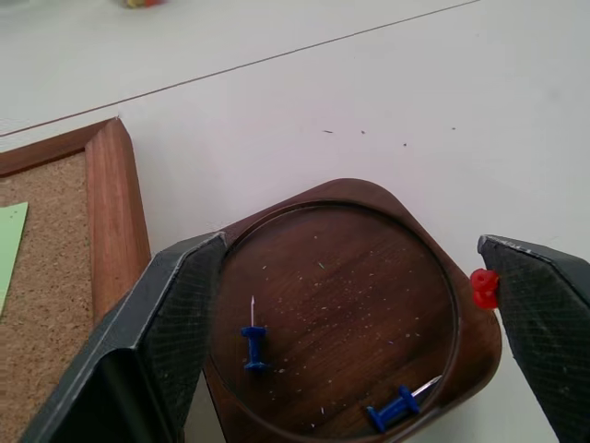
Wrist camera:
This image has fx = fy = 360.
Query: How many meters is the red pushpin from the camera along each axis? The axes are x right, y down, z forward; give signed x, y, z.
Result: (0.052, 0.018, 0.097)
